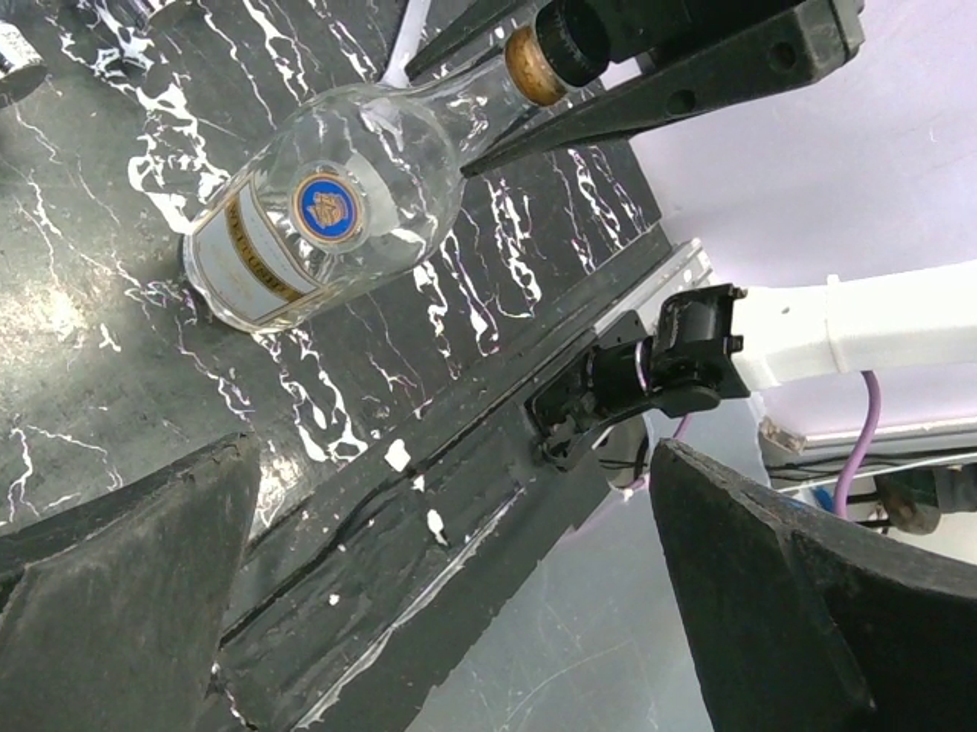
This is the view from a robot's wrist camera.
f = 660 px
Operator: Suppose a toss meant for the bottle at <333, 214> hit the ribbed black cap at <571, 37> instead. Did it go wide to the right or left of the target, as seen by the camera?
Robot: right
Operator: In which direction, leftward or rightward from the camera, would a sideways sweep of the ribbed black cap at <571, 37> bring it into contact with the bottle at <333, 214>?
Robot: leftward
